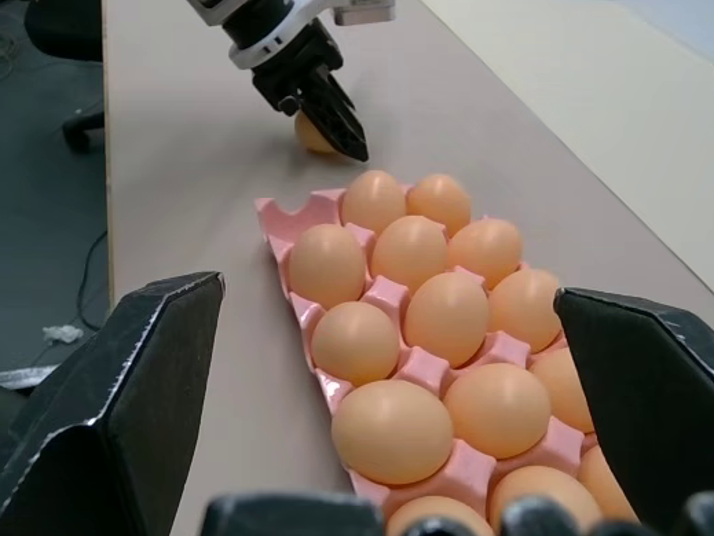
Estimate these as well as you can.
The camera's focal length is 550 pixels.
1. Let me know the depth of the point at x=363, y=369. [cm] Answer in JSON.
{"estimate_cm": 23.6}
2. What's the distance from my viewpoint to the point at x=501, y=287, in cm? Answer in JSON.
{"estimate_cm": 29.0}
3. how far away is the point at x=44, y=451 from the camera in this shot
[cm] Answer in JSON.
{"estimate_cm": 5.4}
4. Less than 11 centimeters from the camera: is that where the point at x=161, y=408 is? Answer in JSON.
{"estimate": true}
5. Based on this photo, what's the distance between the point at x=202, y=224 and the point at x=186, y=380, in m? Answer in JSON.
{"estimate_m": 0.276}
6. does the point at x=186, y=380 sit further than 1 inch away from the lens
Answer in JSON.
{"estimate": true}
